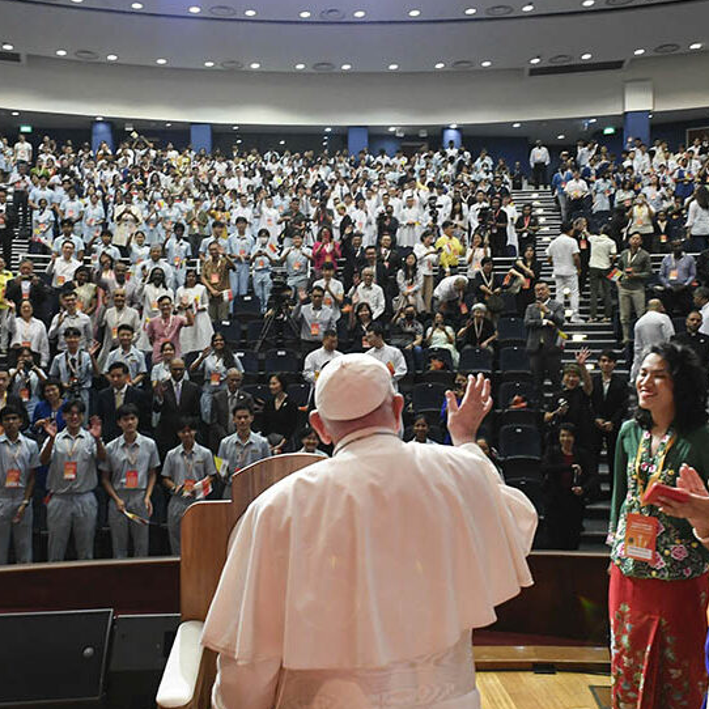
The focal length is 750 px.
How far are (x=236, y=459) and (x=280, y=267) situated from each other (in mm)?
6543

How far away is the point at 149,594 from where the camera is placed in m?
4.33

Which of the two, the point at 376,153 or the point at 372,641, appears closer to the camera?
the point at 372,641

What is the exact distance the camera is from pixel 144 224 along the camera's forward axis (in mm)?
12648

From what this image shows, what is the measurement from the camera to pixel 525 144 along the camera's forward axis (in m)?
25.6

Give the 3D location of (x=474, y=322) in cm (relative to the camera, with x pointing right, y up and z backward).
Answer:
(141, 38, -880)

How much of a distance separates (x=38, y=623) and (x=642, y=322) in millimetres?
6957

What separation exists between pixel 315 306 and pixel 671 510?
7481 millimetres

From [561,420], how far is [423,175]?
1072 cm

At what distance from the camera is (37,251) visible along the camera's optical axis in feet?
41.8

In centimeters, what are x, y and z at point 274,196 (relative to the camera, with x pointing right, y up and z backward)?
(-163, 320, -1516)

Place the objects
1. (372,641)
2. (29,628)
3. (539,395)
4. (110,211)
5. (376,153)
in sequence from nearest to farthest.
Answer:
1. (372,641)
2. (29,628)
3. (539,395)
4. (110,211)
5. (376,153)

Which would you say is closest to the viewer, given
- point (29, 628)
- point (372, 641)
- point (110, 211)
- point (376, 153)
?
point (372, 641)

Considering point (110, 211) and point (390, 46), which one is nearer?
point (110, 211)

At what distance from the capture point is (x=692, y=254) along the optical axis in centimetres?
1088

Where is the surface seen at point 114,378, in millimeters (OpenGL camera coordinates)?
(-2239, -225, -6969)

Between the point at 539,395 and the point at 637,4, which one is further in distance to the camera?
the point at 637,4

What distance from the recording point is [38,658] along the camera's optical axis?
10.5 feet

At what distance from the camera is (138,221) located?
1248 centimetres

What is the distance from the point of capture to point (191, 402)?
23.2 feet

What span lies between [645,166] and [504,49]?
576cm

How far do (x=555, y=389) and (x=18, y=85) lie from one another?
19480mm

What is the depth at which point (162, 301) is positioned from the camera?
28.1 feet
